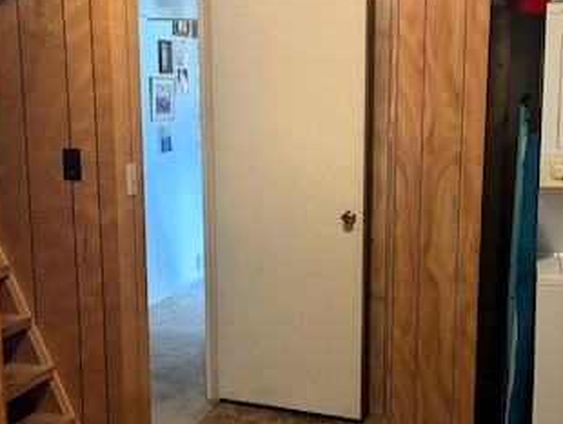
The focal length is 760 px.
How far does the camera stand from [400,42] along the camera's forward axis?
9.06ft

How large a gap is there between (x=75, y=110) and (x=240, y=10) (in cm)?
100

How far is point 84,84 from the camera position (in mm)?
2652

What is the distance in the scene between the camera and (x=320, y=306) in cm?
339

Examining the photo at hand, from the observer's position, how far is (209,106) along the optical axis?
350cm

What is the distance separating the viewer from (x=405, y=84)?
2.77m

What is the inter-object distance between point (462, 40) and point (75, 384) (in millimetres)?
1864

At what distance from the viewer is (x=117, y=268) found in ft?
8.83

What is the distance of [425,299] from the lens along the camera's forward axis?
2837 millimetres

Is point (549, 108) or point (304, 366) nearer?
point (549, 108)

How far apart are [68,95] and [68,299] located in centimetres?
71

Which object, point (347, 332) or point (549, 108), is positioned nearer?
point (549, 108)

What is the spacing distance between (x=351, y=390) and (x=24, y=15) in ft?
6.48

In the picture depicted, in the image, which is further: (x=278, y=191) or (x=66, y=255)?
(x=278, y=191)

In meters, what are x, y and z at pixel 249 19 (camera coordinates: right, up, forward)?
(-0.13, 0.82, 3.35)

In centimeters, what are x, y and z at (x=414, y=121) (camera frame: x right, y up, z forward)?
(49, 33, 277)

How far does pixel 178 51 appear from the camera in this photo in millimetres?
5866

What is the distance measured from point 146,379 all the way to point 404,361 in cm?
98

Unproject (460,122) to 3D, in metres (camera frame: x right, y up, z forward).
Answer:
(0.65, 0.32, 2.73)

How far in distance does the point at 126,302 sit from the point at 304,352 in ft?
3.27

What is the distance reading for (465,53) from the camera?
8.85ft
